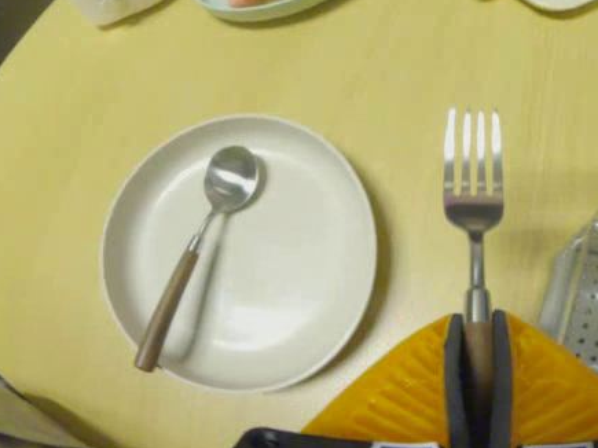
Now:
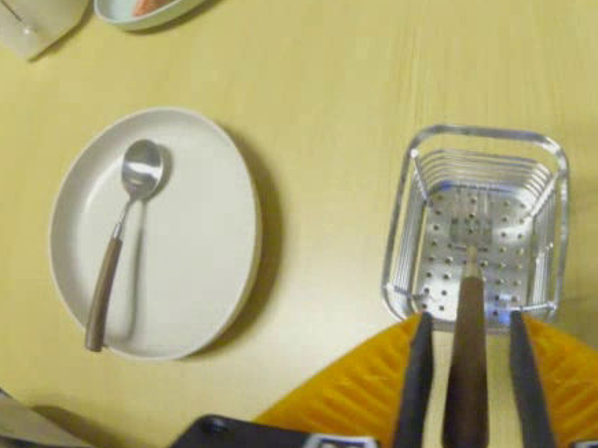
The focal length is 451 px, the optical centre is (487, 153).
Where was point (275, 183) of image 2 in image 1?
[389, 220]
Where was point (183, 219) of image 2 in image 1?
[274, 240]
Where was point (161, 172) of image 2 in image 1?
[254, 185]
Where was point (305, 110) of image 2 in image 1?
[425, 146]
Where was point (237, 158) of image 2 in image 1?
[354, 187]
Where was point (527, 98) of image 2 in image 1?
out of view
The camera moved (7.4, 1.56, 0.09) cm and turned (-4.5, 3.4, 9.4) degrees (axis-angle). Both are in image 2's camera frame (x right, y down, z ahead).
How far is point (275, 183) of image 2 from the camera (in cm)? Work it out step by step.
In image 1: (389, 220)
Lens distortion: too large to triangulate
Estimated depth ≈ 30.7 cm
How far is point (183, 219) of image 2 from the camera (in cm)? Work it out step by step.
In image 1: (274, 240)
Lens distortion: too large to triangulate
Estimated depth ≈ 27.8 cm
